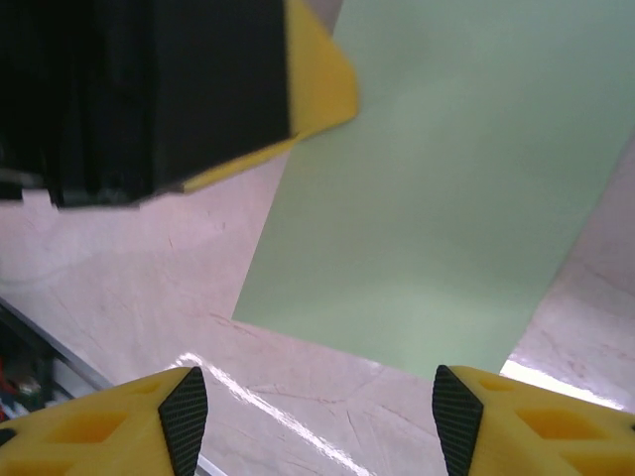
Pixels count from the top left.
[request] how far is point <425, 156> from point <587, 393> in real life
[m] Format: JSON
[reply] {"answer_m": 0.096}
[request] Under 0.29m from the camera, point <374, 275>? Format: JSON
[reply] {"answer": true}
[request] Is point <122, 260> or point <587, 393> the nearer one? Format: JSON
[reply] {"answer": "point <587, 393>"}
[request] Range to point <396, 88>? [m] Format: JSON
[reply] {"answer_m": 0.143}
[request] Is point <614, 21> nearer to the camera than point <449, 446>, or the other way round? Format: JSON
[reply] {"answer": "point <449, 446>"}
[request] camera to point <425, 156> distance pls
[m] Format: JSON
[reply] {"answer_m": 0.142}
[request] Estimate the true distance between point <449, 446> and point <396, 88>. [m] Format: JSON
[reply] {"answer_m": 0.117}
